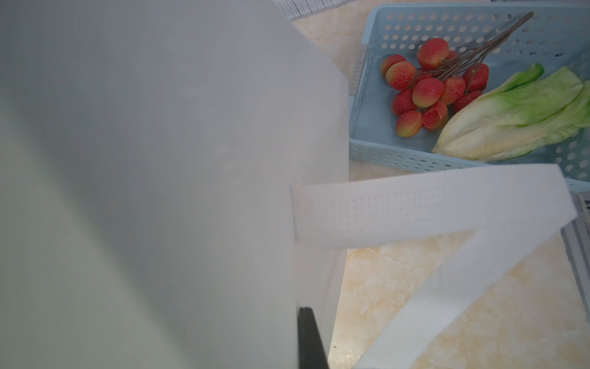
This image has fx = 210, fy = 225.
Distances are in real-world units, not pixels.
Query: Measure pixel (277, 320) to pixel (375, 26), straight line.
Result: roughly 39.3 centimetres
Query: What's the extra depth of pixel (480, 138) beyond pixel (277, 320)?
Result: roughly 17.2 centimetres
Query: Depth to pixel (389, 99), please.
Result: roughly 35.2 centimetres
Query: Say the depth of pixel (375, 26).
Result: roughly 31.5 centimetres
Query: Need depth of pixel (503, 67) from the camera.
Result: roughly 30.3 centimetres
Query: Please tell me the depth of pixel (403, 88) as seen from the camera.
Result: roughly 32.3 centimetres
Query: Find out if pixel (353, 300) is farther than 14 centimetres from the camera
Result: yep
